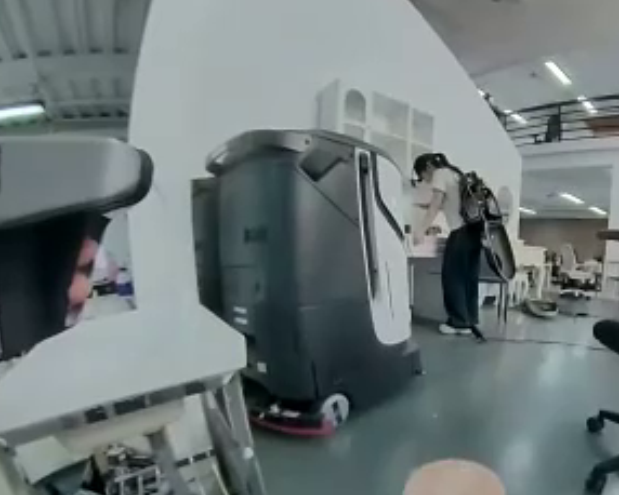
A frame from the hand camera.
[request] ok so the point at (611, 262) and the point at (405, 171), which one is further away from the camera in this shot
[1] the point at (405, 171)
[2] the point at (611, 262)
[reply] 2
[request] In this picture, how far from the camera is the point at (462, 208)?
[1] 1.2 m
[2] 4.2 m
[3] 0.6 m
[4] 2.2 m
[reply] 4
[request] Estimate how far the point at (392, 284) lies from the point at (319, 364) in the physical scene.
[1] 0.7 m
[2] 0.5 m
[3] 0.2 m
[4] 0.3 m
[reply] 2
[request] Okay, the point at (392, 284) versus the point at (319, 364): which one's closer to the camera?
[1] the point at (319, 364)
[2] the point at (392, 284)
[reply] 1
